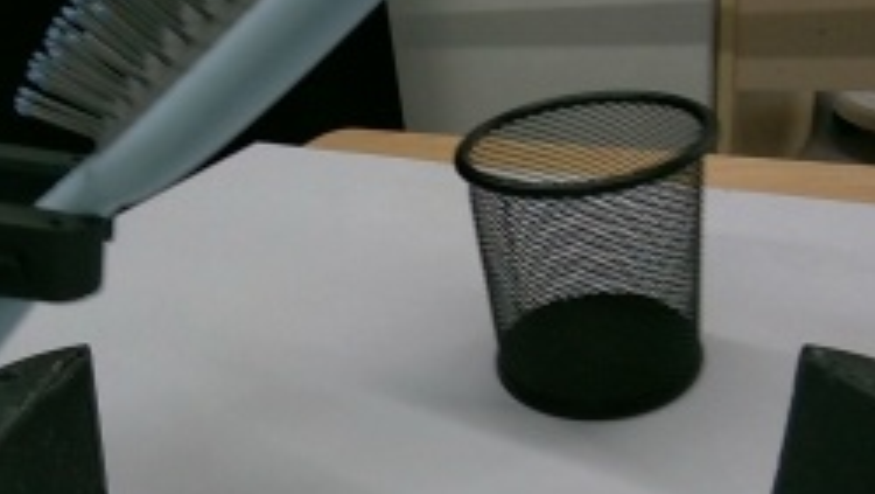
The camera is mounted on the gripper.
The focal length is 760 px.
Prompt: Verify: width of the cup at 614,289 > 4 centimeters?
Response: yes

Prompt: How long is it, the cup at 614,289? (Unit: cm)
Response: about 12.6 centimeters

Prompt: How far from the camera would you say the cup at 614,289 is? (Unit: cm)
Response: about 25.8 centimeters

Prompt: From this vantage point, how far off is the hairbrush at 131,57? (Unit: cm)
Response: about 18.0 centimeters

